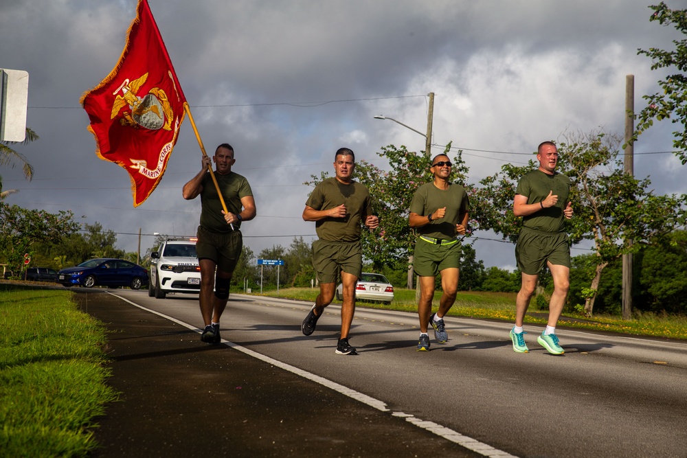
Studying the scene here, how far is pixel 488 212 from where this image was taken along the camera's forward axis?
33531mm

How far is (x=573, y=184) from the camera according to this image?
24344mm

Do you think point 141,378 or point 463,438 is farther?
point 141,378

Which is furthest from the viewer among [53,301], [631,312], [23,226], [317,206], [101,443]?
[23,226]

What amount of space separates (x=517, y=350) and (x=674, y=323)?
11.1m

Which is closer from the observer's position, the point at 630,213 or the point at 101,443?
the point at 101,443

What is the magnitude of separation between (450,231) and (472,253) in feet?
91.7

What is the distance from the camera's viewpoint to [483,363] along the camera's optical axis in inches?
285

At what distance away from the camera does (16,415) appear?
3.79 meters

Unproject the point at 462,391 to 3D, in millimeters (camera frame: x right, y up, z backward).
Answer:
(885, -1204, -5453)

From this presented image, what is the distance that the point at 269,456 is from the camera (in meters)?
3.41

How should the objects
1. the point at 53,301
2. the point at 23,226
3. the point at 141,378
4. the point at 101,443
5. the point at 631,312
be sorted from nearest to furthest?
the point at 101,443 → the point at 141,378 → the point at 53,301 → the point at 631,312 → the point at 23,226

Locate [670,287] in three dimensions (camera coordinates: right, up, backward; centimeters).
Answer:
(1149, -205, -2578)

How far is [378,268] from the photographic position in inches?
1223

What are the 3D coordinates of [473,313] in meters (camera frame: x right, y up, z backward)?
(3.69, -2.39, -20.81)

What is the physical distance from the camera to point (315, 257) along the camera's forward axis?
7941 millimetres

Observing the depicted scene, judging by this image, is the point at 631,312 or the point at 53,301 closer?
the point at 53,301

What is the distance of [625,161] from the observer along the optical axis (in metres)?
22.2

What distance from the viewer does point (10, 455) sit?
3102mm

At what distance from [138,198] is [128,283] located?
92.7 feet

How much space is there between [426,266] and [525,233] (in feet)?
3.85

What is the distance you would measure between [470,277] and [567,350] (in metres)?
63.3

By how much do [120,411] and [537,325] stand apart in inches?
491
